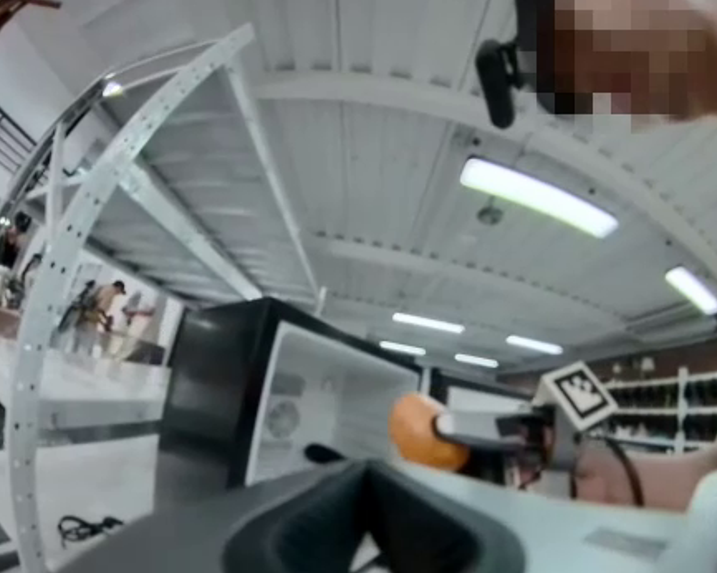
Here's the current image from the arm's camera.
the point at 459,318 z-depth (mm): 4568
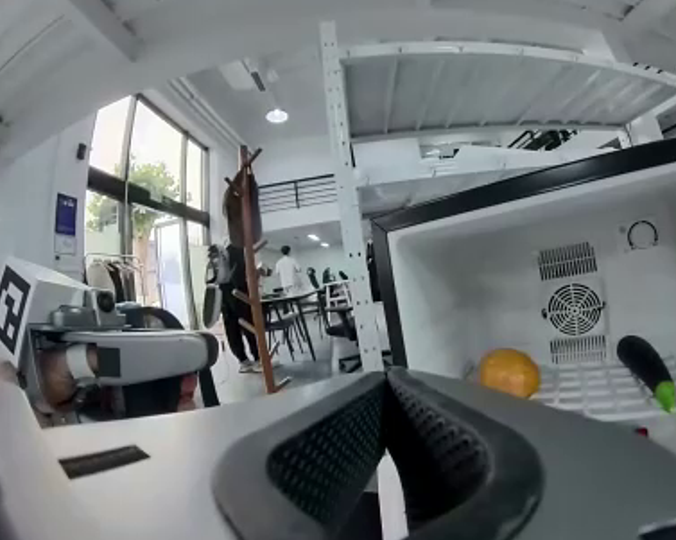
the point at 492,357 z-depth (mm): 311
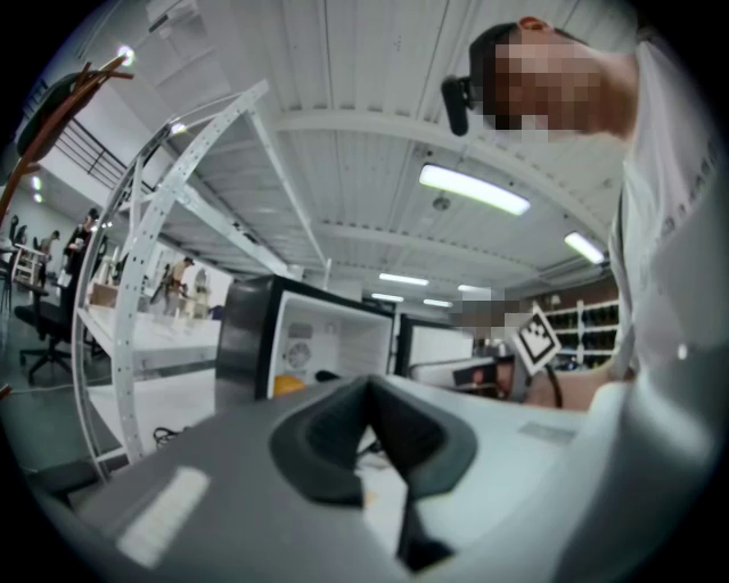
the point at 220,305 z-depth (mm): 3049
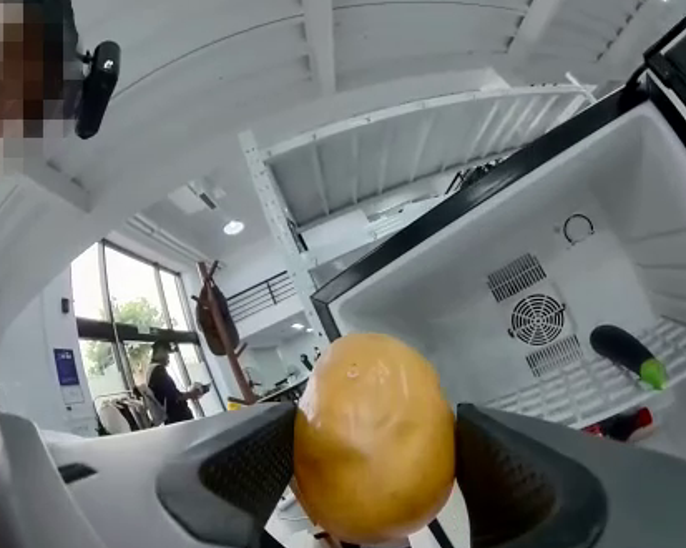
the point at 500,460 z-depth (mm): 64
